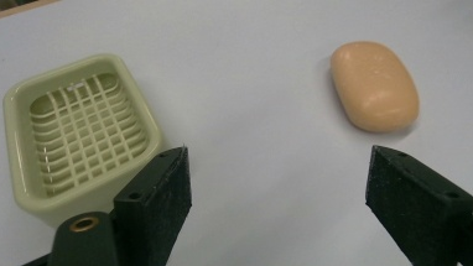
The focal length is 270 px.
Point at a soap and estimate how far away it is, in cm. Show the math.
Position in the image: (375, 87)
Endpoints: (339, 100), (409, 74)
Size in pixels = √((409 - 339)² + (100 - 74)²) = 75 px
True size ≈ 5.6 cm
Depth = focal length · true size / size in pixels = 270 · 5.6 / 75 = 20.2 cm
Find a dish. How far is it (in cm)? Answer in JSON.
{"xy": [78, 133], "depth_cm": 18.6}
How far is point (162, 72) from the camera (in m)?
0.245
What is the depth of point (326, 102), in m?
0.217
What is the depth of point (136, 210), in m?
0.065
